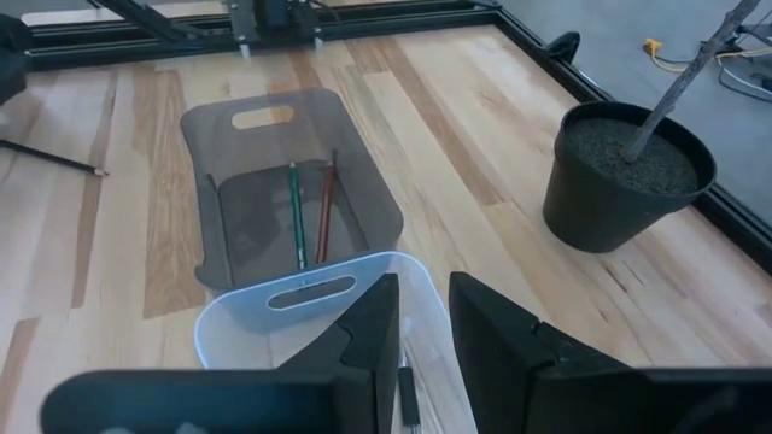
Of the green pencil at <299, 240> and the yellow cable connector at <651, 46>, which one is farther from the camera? the yellow cable connector
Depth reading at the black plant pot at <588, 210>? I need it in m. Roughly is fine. 0.33 meters
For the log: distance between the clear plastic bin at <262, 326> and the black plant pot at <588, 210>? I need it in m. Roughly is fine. 0.28 meters
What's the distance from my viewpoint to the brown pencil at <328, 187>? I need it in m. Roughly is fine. 0.40 meters
